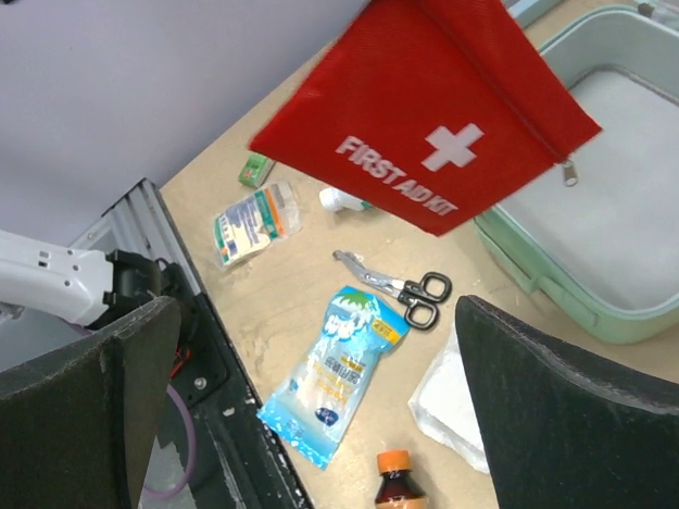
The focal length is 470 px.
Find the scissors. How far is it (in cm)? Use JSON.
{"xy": [406, 290], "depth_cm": 49.5}
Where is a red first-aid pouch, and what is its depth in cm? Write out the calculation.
Pixel: (432, 114)
Opposite edges: (334, 184), (524, 36)
Span in pixels = √((524 - 334)² + (184 - 36)²) = 241 px
Real span ≈ 12.4 cm
Depth = focal length · real span / span in pixels = 470 · 12.4 / 241 = 24.2 cm
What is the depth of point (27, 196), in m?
0.692
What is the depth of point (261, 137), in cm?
24.6
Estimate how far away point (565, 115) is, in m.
0.269
